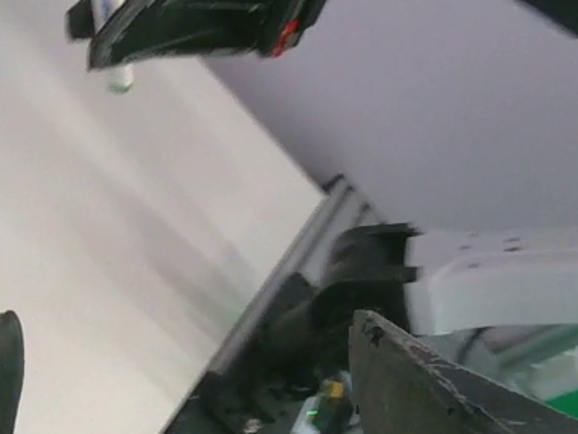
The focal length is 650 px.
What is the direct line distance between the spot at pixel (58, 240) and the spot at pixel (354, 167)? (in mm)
Around 429 mm.

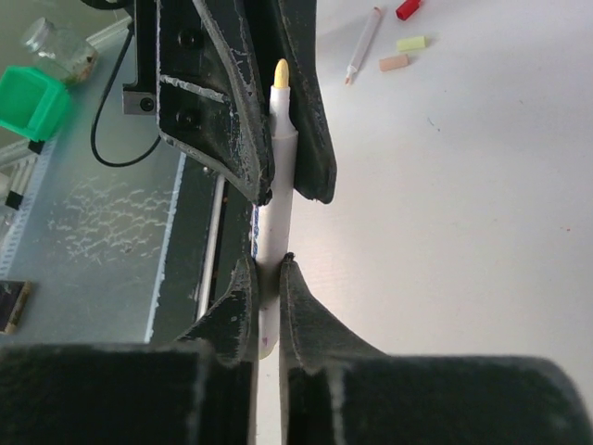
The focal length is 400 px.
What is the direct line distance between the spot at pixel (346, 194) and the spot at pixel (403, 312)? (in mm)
Around 131 mm.

